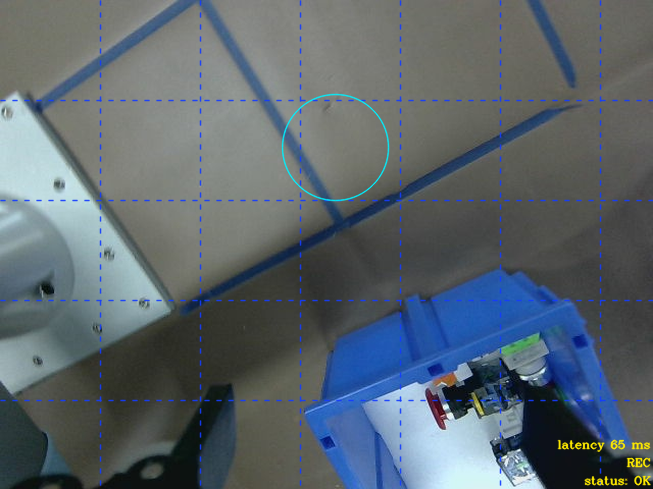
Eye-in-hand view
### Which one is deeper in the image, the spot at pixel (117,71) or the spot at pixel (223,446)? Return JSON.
{"answer": "spot at pixel (117,71)"}

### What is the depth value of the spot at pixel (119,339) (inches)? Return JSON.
{"answer_in": 18.0}

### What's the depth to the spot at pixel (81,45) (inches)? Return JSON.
{"answer_in": 15.7}

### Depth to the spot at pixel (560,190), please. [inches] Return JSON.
{"answer_in": 15.7}

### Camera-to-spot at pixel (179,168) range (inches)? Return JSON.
{"answer_in": 16.4}

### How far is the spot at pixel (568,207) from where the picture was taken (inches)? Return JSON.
{"answer_in": 15.8}

